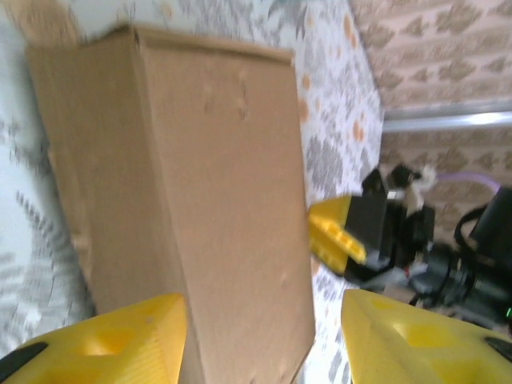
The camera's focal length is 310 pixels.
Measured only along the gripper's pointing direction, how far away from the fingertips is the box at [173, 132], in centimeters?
7.2 centimeters
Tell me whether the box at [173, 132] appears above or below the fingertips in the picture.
above
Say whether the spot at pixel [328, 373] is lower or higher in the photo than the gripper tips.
lower
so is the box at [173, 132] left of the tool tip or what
yes
